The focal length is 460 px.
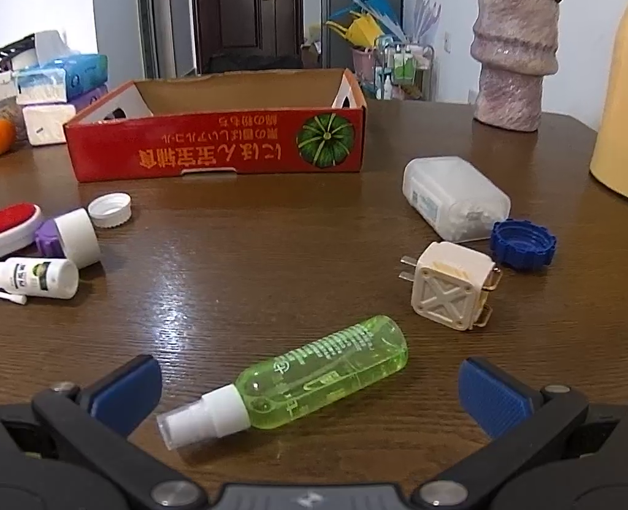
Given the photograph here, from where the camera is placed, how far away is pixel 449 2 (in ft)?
5.66

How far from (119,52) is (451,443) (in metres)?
3.40

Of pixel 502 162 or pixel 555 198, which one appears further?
pixel 502 162

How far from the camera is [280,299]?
303mm

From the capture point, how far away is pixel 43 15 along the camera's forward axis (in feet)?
7.51

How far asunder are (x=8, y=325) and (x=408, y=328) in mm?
278

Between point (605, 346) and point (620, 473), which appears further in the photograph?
point (605, 346)

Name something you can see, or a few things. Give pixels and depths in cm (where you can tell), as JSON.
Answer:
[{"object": "wooden bench", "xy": [249, 251], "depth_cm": 35.2}, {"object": "green spray bottle", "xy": [311, 377], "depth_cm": 21.1}, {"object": "cream plug adapter", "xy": [452, 294], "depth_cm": 26.3}, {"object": "blue cap", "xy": [524, 242], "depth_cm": 34.2}, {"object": "clear plastic bottle", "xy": [455, 196]}]

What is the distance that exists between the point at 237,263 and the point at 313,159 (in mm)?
173

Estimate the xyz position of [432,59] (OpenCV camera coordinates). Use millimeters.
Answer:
(570, -944, 2014)

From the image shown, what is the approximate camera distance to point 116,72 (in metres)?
2.82

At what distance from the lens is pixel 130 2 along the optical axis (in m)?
2.91

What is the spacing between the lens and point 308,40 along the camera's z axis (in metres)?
4.38

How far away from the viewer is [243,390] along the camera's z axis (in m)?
0.20

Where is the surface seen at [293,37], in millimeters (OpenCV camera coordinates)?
(-215, -2293, 4431)

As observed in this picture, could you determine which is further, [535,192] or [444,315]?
[535,192]

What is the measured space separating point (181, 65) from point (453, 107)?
162.14 inches

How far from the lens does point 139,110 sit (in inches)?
24.33
